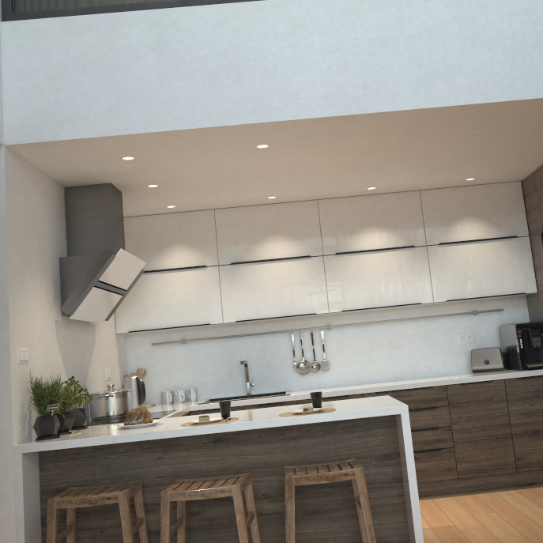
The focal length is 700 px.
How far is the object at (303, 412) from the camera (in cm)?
369.9
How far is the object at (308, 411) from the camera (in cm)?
365.8
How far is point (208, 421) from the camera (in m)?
3.667
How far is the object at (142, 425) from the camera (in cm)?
387.0
